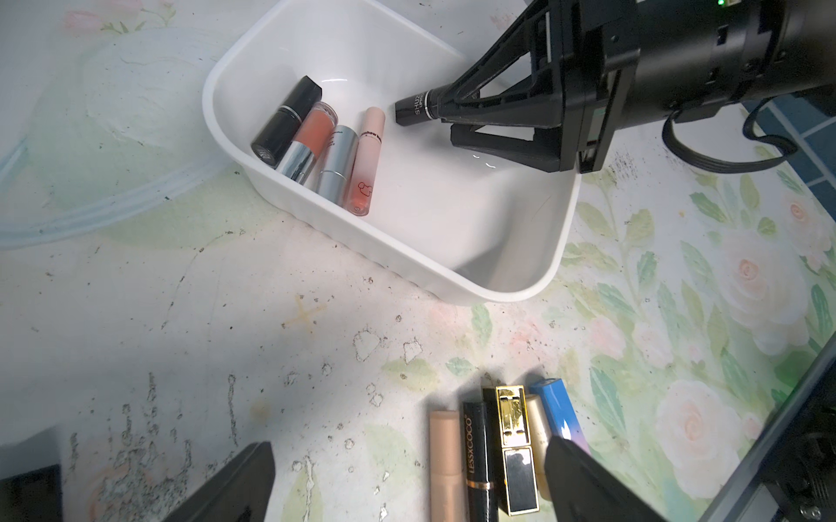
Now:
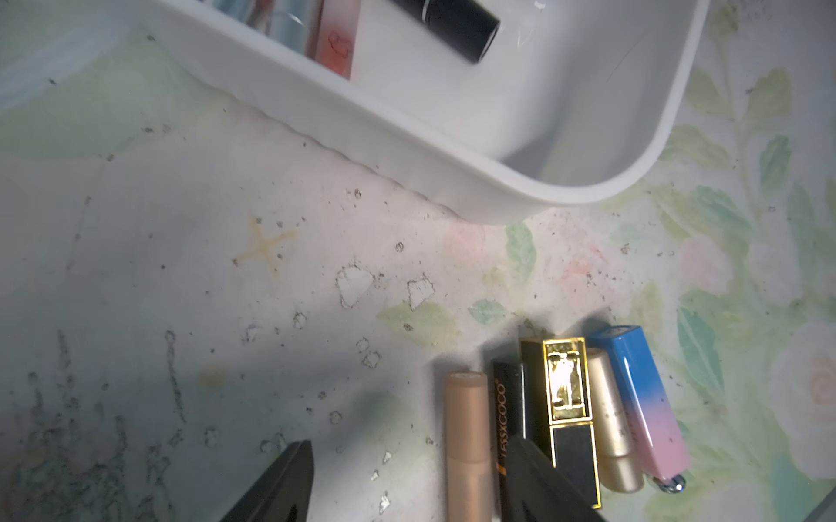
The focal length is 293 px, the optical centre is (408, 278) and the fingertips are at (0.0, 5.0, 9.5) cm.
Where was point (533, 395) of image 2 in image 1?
[491, 427]
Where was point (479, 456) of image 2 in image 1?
[454, 470]
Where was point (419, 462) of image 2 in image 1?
[409, 480]
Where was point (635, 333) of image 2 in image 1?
[557, 383]
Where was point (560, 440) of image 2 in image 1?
[508, 459]
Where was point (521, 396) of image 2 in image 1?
[482, 427]
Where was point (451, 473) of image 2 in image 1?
[433, 486]
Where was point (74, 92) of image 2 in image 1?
[181, 205]
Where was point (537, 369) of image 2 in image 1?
[493, 408]
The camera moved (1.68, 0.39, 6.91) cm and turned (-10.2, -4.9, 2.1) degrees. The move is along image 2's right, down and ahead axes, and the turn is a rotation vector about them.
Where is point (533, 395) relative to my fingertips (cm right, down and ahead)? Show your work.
Match in image 1: (491, 427)
Lens distortion: small, but non-square pixels can throw off triangulation
Depth by eye ≈ 14.2 cm
Right of the camera ≈ 6.0 cm
Down from the camera ≈ 5.3 cm
From the fingertips = (right, down, depth) - fingertips = (6.0, 5.3, 14.2) - (0.0, 5.0, 9.5) = (6.0, 0.3, 4.7) cm
Between the fingers? no
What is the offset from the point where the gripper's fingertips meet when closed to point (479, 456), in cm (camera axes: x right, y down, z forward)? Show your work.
Match in image 1: (454, 470)
Lens distortion: small, but non-square pixels can throw off triangulation
Depth by eye ≈ 13.5 cm
Right of the camera ≈ 3.3 cm
Down from the camera ≈ 7.6 cm
From the fingertips = (right, down, depth) - fingertips = (3.3, 7.6, 13.5) - (0.0, 5.0, 9.5) = (3.3, 2.6, 4.0) cm
Between the fingers? no
